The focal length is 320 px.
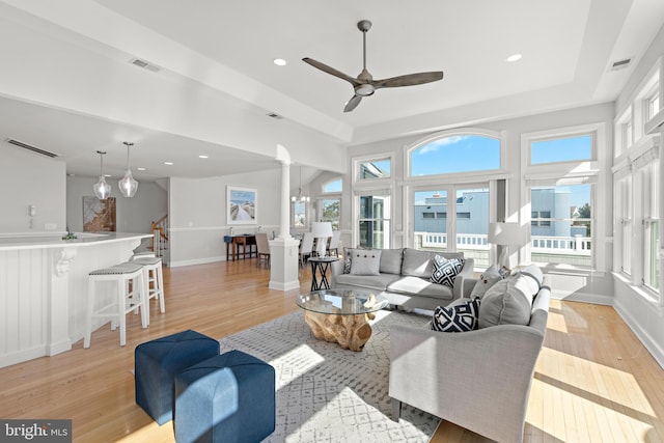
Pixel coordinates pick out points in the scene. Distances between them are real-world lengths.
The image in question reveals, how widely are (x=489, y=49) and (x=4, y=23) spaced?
15.7 ft

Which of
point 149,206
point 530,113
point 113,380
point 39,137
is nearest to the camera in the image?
point 113,380

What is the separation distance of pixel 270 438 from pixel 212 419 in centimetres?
47

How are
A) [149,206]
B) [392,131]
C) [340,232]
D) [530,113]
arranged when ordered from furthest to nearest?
[149,206] → [340,232] → [392,131] → [530,113]

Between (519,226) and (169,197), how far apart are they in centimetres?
818

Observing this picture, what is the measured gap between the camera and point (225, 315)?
169 inches

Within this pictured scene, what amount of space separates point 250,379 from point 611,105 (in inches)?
245

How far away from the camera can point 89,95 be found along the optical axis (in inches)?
127

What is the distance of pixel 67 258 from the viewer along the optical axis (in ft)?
10.1

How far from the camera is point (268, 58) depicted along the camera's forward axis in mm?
3916

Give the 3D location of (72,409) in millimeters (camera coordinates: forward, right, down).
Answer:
(2193, -1804, 1303)

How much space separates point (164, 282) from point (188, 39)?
4.69 meters

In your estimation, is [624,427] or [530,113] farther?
[530,113]

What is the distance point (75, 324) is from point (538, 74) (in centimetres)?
657

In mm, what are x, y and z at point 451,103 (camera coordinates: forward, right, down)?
(5562, 2109, -2082)

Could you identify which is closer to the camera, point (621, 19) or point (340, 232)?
point (621, 19)

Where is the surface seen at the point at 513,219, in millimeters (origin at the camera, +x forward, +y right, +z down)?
(5609, 3214, -37)

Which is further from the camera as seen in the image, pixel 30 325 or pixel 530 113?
pixel 530 113

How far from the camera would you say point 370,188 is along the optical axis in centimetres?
739

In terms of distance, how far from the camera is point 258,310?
4527 mm

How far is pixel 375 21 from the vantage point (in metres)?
3.22

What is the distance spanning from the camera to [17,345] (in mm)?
2863

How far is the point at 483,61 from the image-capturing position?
160 inches
